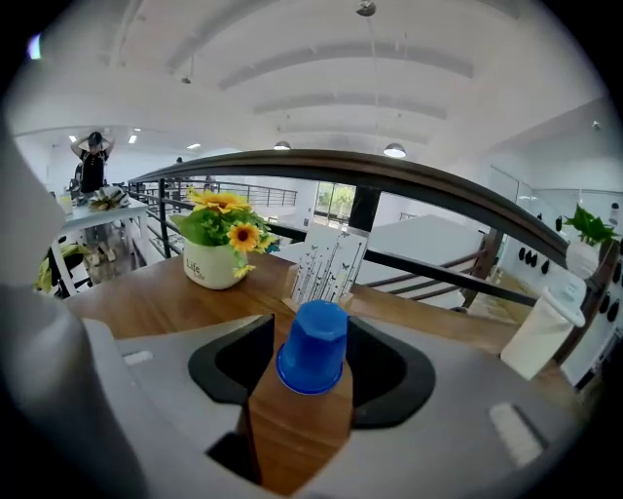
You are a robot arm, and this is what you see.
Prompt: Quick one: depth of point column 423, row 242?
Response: 1.461 metres.

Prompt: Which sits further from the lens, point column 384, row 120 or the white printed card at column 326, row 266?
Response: Point column 384, row 120.

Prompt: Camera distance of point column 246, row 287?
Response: 0.242 metres.

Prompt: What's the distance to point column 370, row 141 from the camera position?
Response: 3.966 metres.

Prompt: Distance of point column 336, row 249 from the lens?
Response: 0.187 metres.

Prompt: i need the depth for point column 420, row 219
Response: 1.483 metres.

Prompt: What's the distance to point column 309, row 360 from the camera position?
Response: 0.097 metres.

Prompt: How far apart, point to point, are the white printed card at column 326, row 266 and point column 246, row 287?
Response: 0.149 metres.

